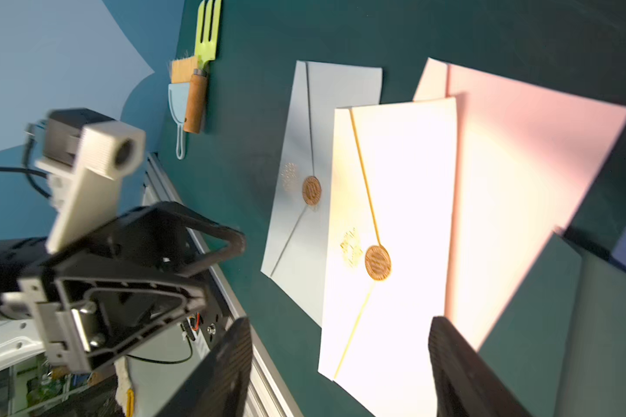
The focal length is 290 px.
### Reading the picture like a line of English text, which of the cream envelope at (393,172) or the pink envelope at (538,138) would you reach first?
the cream envelope

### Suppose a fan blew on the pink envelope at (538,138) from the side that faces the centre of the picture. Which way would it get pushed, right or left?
right

